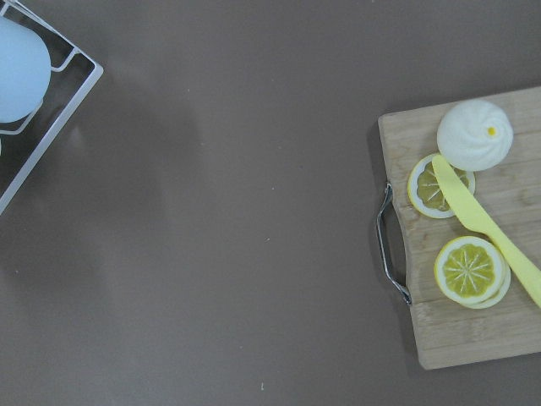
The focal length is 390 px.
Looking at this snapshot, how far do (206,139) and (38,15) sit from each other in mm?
198

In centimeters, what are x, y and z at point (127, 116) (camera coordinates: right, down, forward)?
(-13.7, -8.5, 37.4)

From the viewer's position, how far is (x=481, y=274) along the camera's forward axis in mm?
338

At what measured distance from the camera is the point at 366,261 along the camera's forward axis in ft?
1.227

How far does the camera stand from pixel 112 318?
0.387m

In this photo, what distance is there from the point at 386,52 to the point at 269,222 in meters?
0.190

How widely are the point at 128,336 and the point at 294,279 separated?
0.567 feet

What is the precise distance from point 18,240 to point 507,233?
462 millimetres

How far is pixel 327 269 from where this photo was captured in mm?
376

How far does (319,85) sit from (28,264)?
0.332m

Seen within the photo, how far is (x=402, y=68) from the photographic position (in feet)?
1.187

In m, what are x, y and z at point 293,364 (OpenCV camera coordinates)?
(0.022, 0.154, 0.383)

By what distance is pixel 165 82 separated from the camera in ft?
1.216

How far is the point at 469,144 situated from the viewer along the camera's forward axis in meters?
0.313

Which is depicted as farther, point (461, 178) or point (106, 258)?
point (106, 258)

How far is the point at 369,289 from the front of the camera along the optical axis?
375mm

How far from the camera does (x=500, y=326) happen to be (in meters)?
0.356

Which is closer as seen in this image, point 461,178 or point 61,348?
point 461,178

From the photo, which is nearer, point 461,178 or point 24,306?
point 461,178

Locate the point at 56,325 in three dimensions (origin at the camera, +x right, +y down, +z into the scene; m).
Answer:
(-0.213, 0.119, 0.389)

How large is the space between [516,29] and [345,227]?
238 millimetres
